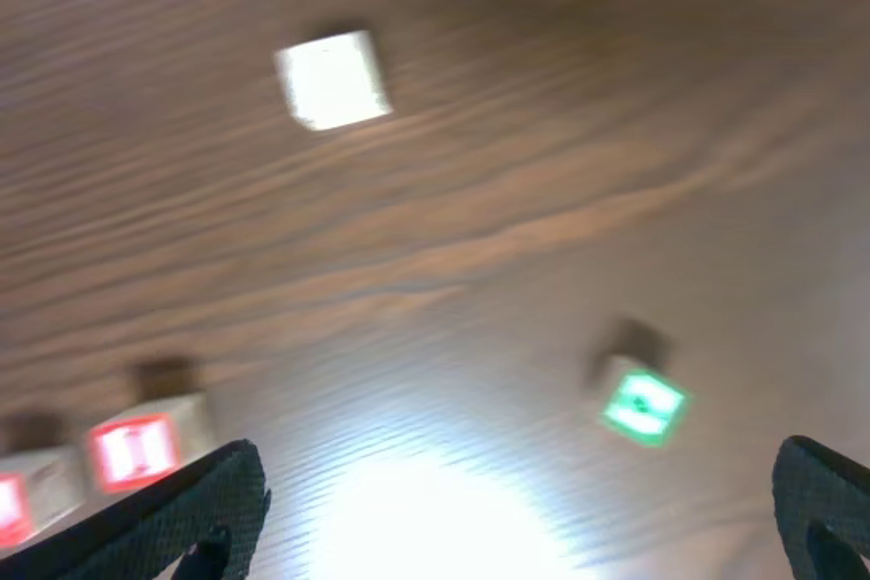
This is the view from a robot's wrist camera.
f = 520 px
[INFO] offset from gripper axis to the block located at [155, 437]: 15.5 cm left, then 8.2 cm down
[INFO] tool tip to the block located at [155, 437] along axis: 10.5 cm
